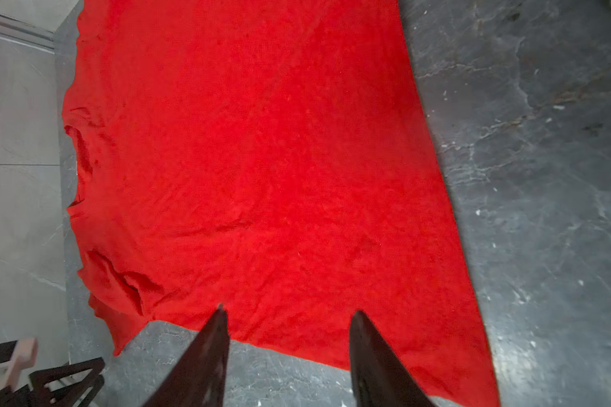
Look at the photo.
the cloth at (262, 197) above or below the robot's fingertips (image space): Above.
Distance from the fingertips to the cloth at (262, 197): 0.170 m.
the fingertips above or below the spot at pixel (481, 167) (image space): Below.
